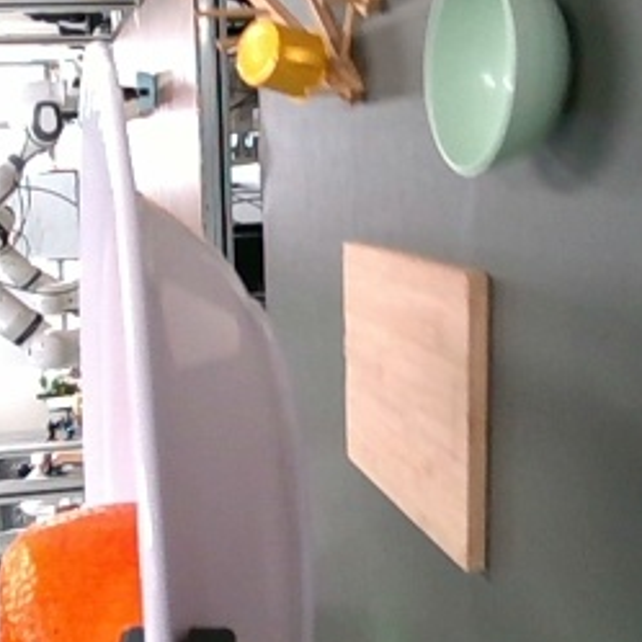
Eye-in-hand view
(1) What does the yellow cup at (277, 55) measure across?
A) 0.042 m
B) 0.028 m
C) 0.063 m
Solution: C) 0.063 m
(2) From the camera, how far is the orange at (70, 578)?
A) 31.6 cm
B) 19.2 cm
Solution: B) 19.2 cm
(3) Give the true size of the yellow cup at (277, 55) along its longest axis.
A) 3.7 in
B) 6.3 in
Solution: A) 3.7 in
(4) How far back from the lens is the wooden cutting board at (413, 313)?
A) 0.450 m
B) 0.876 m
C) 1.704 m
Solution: B) 0.876 m
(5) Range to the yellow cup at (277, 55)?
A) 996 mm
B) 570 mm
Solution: A) 996 mm
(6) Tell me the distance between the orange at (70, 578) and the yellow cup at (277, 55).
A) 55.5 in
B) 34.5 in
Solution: B) 34.5 in
